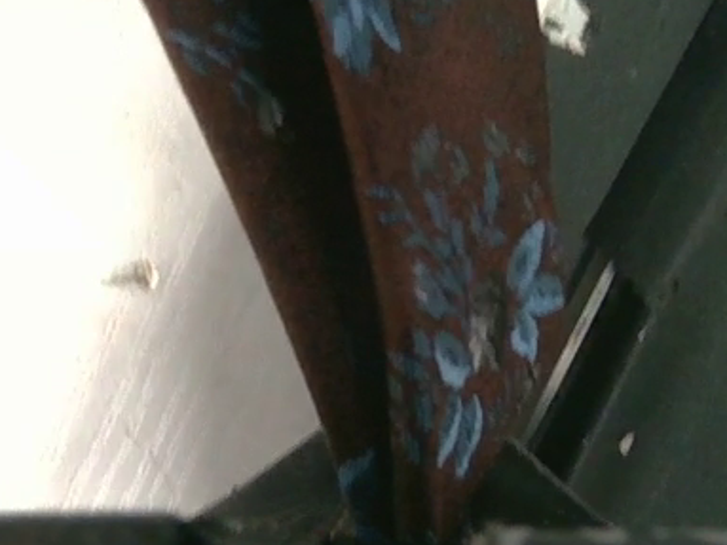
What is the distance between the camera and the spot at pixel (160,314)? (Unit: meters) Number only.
0.124

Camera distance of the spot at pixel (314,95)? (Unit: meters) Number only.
0.090

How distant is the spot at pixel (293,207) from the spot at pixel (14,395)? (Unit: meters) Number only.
0.057

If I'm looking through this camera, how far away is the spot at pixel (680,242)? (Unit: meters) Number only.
0.142

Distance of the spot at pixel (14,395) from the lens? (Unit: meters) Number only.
0.122

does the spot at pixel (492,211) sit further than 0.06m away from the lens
yes

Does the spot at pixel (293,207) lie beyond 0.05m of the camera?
yes

